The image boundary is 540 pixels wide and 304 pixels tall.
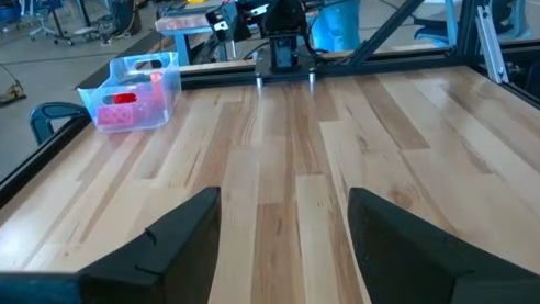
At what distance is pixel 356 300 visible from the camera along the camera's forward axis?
28.1cm

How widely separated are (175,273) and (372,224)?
0.05 meters

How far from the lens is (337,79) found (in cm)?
71.0

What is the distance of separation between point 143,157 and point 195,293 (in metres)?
0.46

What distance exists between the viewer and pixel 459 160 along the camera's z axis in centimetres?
43.0

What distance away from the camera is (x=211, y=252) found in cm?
8.8

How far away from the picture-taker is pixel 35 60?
13.889ft

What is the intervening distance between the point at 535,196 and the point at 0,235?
0.57m

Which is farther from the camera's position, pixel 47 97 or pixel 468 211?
pixel 47 97

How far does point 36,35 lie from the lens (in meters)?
5.12

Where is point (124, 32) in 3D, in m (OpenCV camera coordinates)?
(-1.830, -1.504, 4.356)

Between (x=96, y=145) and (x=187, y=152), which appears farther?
(x=96, y=145)

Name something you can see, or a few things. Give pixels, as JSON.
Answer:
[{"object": "clear bin", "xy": [130, 104]}]

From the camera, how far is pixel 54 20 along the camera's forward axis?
4743 mm

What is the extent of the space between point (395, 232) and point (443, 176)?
368 millimetres

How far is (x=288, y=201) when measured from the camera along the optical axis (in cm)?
39.4

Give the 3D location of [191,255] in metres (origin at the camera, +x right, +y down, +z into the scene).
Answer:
(-0.015, 0.020, 0.069)

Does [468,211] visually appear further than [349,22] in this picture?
No
